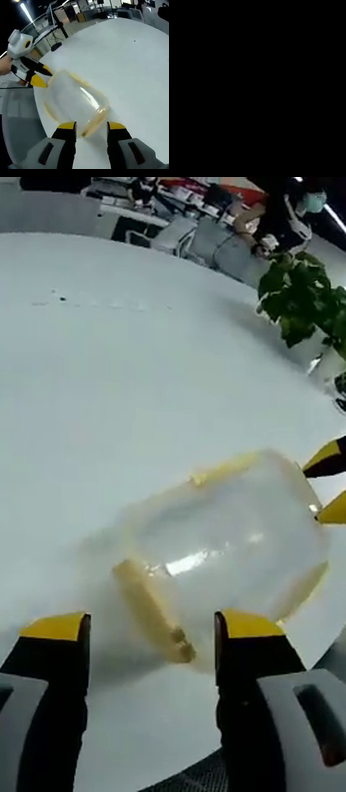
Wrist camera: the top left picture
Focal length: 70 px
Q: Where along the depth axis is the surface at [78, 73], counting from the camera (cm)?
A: 29.1 cm
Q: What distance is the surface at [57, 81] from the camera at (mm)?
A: 309 mm
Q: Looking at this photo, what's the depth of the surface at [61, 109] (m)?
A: 0.239 m
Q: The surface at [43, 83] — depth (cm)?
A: 17.9 cm
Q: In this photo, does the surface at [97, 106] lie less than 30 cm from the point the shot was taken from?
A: yes
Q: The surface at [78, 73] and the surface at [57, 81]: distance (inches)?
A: 3.9 in
